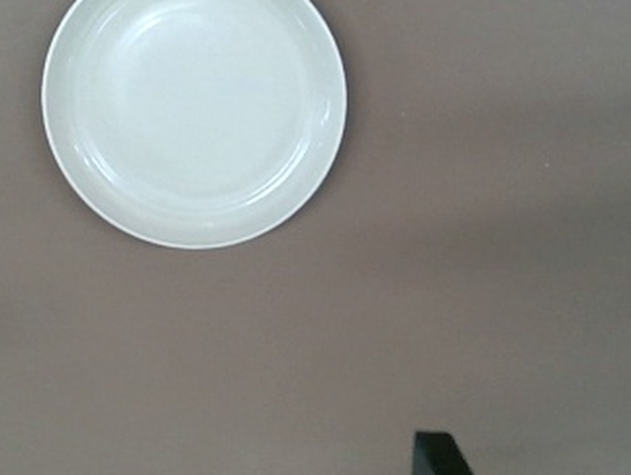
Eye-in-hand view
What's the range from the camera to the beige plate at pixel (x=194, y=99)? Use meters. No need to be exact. Approx. 0.50 m
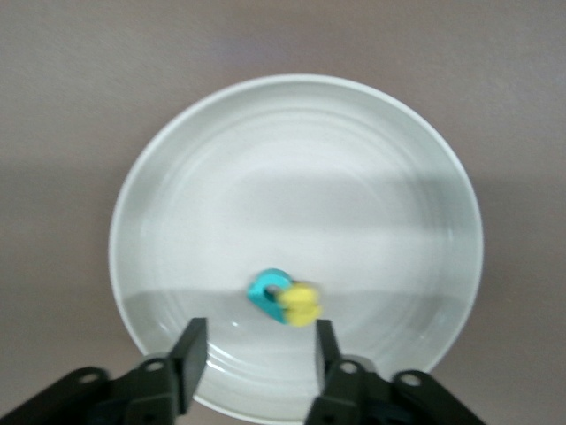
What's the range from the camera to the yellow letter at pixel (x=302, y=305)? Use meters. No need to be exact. Approx. 0.20 m
